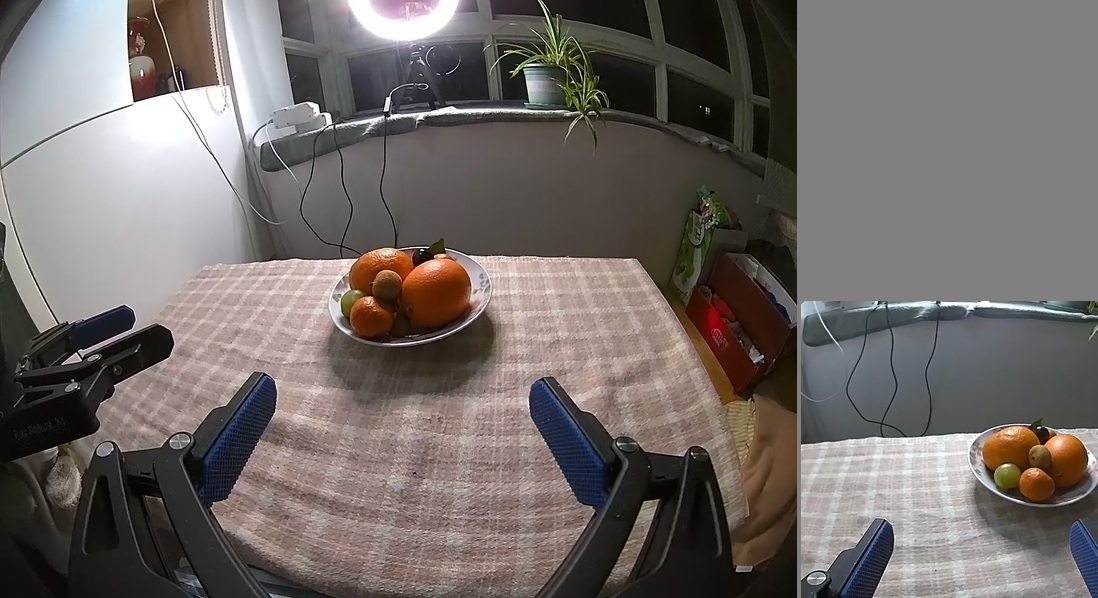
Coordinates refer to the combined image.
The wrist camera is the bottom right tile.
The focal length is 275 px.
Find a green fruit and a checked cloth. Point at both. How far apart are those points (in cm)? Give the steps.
Green fruit: at (1007, 476), depth ≈ 30.8 cm
Checked cloth: at (919, 509), depth ≈ 31.8 cm
Gap across the image ≈ 11.1 cm
Depth gap = 31.8 − 30.8 = 1.0 cm
Total distance = √(gap across the image² + depth gap²) = √(11.1² + 1.0²) = 11.1 cm
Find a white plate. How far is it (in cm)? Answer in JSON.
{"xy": [1090, 484], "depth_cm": 32.5}
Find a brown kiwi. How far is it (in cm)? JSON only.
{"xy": [1039, 456], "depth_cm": 30.5}
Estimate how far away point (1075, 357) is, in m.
0.73
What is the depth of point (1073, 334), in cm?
69.0
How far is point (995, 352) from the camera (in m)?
0.68
